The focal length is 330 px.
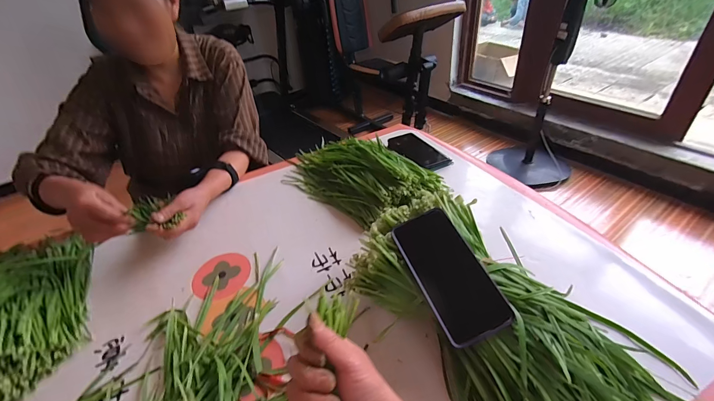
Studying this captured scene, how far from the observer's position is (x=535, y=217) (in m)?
0.590

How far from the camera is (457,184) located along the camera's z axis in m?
0.720

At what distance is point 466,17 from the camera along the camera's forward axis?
7.378 feet

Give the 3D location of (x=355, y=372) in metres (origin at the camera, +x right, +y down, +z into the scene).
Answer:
(-0.001, 0.147, 0.285)

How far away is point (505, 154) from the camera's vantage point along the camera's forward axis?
6.851 feet

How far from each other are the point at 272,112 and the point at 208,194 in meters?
2.049

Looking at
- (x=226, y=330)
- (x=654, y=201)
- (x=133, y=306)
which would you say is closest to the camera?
(x=226, y=330)

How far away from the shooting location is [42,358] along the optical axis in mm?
435

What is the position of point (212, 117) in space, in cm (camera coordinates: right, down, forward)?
(-35.7, -20.6, 82.5)

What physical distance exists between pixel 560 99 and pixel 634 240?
1.141m

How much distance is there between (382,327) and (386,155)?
36.4cm

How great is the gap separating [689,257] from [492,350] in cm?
146.3

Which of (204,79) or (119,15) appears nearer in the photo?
(119,15)

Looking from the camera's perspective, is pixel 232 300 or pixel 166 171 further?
pixel 166 171

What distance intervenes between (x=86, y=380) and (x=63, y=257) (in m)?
0.283

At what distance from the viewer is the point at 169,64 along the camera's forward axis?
0.781 m

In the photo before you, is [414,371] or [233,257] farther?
[233,257]

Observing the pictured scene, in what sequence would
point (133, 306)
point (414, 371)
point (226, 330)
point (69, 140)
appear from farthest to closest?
point (69, 140) > point (133, 306) > point (226, 330) > point (414, 371)

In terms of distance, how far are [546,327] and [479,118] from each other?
2276 millimetres

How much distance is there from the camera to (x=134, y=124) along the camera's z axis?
2.535 ft

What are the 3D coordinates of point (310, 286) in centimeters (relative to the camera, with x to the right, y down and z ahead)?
(-7.2, 13.4, 51.6)

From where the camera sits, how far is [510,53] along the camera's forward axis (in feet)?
8.174

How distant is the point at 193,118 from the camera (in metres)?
0.812
